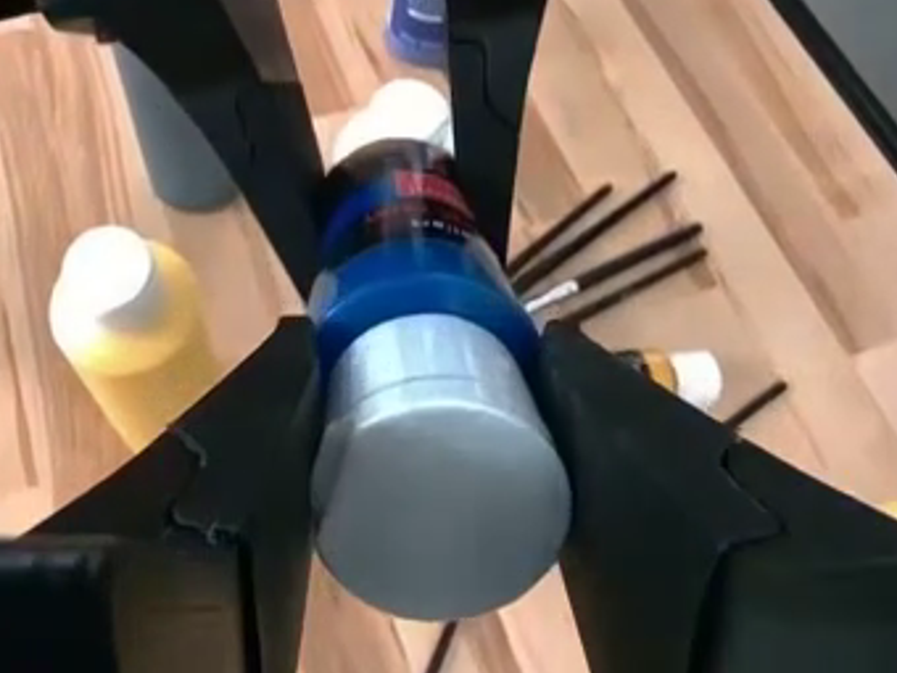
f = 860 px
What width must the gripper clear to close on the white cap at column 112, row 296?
Probably around 1.3 inches.
